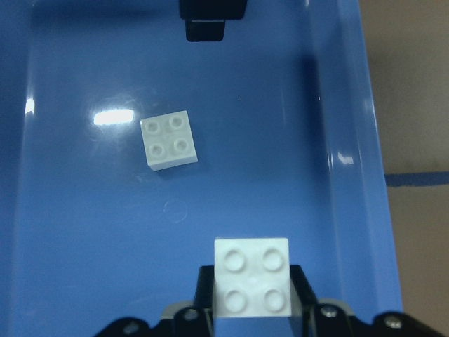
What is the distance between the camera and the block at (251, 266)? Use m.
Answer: Approximately 0.140m
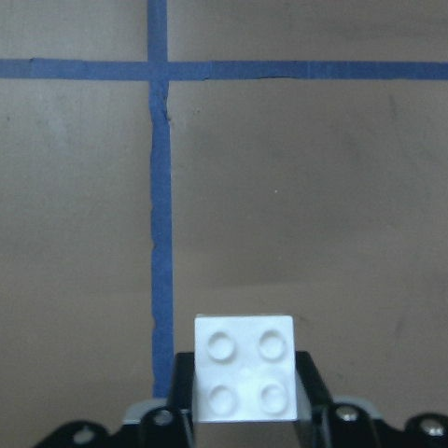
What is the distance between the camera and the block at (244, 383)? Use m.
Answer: Approximately 0.138m
